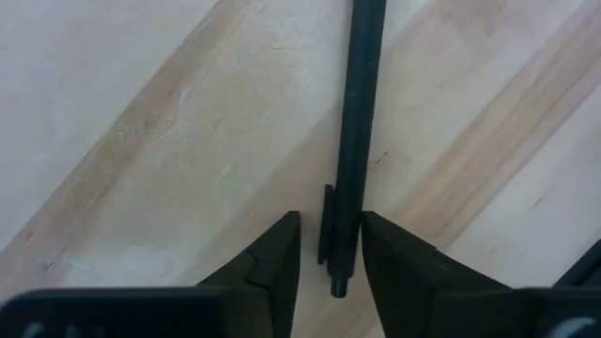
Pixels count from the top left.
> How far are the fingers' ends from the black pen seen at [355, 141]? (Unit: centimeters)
3.2
